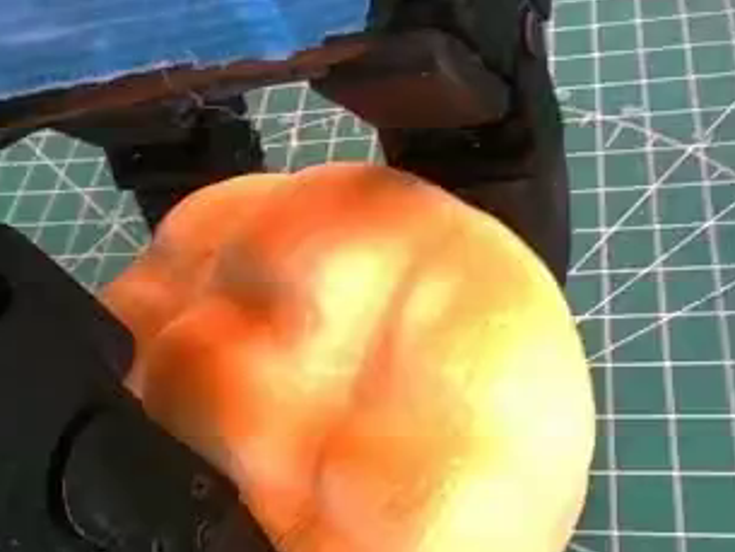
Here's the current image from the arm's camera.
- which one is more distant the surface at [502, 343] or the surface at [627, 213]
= surface at [627, 213]
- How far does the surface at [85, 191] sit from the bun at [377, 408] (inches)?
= 5.0
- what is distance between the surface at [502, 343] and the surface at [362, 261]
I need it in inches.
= 0.8
